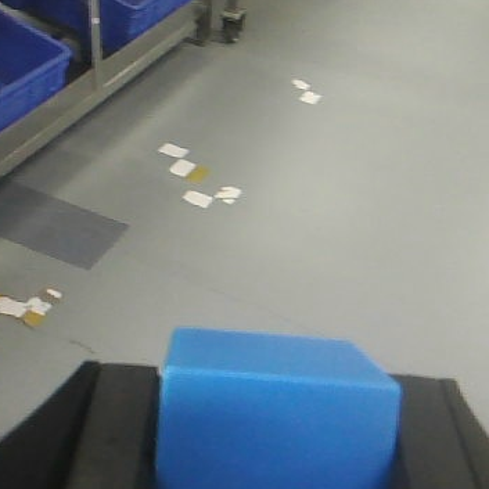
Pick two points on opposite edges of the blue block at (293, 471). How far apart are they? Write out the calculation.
Real size ~ 3.4 cm
Endpoints: (157, 461), (387, 479)
Apparent size = sqrt((387 - 157)**2 + (479 - 461)**2) = 231 px
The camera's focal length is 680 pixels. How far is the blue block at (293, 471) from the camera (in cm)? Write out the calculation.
Depth = focal length * real size / apparent size = 680 * 3.4 / 231 = 10.0 cm
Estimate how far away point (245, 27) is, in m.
2.326
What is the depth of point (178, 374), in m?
0.099
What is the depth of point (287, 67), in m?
2.163
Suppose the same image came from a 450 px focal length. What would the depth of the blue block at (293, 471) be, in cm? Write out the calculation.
Depth = focal length * real size / apparent size = 450 * 3.4 / 231 = 6.6 cm
